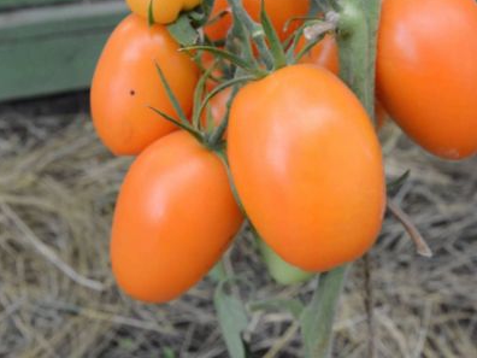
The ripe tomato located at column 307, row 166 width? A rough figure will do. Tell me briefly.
Width-wise, the ripe tomato located at column 307, row 166 comes in at 5 cm.

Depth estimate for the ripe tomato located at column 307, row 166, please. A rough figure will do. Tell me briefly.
The depth of the ripe tomato located at column 307, row 166 is 41 cm.

